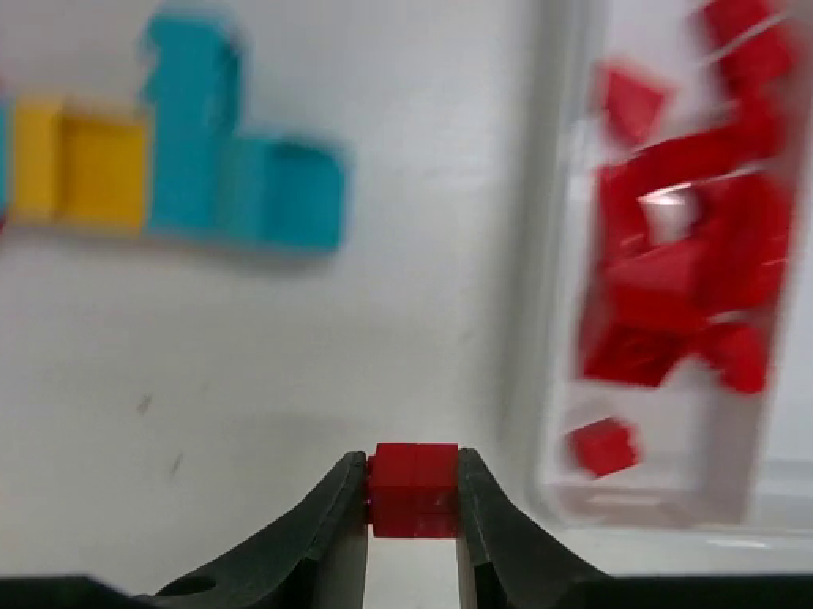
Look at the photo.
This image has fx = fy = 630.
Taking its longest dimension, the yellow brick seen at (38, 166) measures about 3.2 cm.
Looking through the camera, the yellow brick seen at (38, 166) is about 16.8 cm away.
